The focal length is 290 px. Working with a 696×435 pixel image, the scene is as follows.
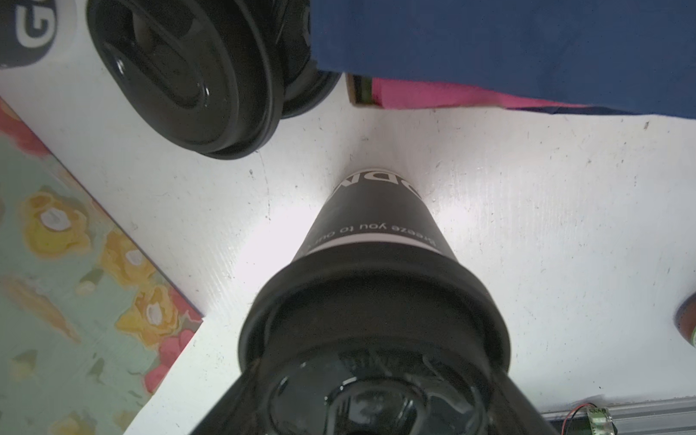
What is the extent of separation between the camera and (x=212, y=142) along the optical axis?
150 millimetres

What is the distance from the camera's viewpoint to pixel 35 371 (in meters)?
0.14

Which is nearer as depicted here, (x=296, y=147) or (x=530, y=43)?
(x=530, y=43)

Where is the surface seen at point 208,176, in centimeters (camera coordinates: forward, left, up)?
(19.0, 8.9, 2.4)

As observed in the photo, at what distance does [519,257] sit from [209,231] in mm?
219

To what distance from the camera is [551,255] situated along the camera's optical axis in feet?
0.65

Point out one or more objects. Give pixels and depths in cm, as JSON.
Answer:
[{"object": "takeout coffee", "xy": [375, 231], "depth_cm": 8.8}]

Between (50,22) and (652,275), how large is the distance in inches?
15.09

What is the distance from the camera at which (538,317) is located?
22.1 cm

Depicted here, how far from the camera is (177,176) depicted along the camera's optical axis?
191 mm

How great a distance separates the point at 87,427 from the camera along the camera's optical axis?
153 millimetres

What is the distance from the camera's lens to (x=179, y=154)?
0.18 metres

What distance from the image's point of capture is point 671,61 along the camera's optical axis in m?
0.10

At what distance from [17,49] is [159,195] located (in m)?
0.09

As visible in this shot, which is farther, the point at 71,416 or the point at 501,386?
the point at 71,416

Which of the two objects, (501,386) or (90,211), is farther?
(90,211)

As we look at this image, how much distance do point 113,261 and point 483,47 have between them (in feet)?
0.77

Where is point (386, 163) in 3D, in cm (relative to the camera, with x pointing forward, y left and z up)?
(17.9, -2.5, 3.2)
